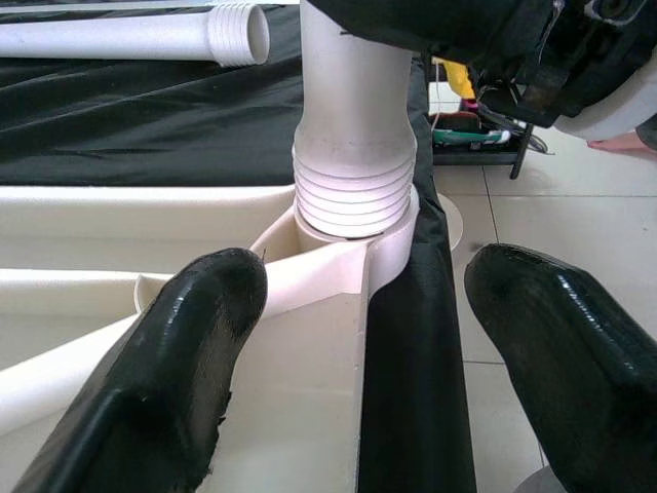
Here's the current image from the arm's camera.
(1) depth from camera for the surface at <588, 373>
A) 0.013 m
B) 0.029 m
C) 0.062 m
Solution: C
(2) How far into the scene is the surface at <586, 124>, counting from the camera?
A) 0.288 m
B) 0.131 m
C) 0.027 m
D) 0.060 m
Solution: B
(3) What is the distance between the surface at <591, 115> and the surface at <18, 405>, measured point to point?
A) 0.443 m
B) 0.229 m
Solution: B
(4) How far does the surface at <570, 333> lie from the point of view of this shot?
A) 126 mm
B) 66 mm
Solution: B
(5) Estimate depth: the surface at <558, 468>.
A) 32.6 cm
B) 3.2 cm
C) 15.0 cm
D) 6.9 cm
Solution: D
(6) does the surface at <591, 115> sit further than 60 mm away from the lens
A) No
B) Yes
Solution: B
